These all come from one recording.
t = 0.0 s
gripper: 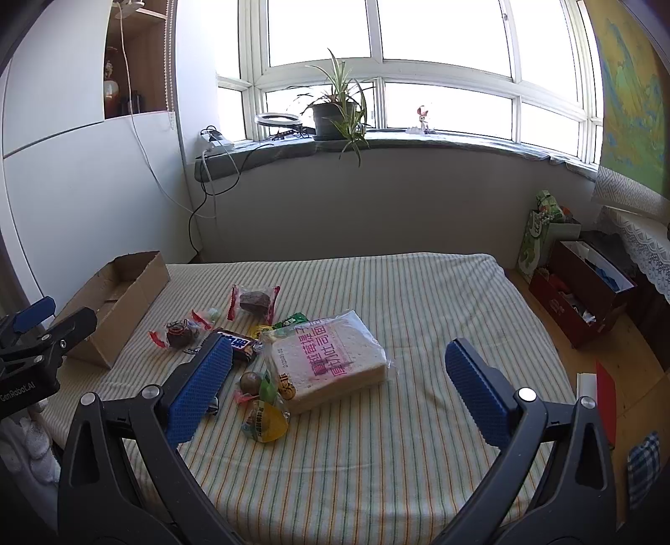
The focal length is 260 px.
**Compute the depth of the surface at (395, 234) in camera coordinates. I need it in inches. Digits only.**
30.4

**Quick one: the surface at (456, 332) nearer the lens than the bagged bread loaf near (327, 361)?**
No

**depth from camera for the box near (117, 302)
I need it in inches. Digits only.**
10.9

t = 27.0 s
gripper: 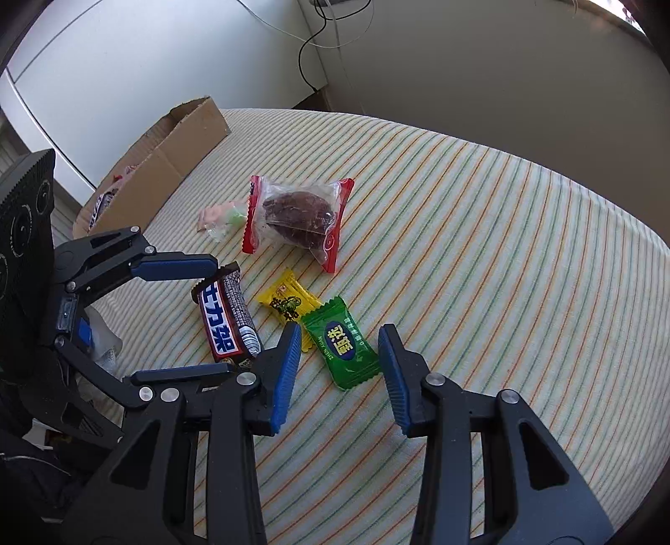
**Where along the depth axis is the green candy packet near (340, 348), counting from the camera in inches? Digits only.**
5.0

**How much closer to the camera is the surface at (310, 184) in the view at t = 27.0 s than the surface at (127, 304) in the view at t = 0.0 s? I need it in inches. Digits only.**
4.0

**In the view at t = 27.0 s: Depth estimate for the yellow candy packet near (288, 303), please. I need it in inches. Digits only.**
5.6

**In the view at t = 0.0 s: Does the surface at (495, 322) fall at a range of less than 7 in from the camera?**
No

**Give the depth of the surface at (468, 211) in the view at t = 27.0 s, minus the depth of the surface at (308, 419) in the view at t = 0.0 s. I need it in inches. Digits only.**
-2.4

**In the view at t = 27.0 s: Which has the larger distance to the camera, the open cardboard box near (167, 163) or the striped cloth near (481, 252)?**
open cardboard box

